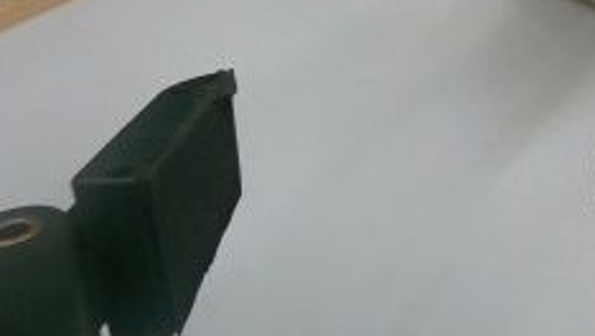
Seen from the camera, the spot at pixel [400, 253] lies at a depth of 25 cm.
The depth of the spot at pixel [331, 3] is 38 cm.
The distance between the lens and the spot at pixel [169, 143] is 8 cm.
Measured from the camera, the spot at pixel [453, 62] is 33 cm away.
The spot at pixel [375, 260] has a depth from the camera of 25 cm.
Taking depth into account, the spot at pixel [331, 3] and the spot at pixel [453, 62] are 10 cm apart.
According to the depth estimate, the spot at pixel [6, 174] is 30 cm from the camera.
